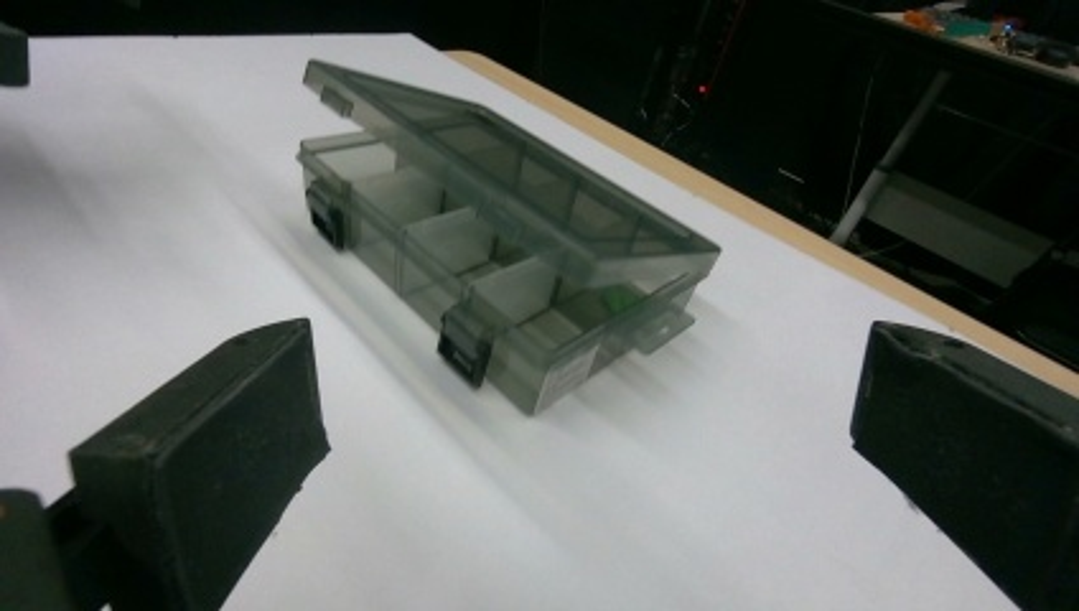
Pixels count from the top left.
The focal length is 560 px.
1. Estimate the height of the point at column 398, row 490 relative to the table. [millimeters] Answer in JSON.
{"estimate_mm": 0}
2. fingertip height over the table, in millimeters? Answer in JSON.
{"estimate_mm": 113}
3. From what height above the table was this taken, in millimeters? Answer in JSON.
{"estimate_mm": 186}
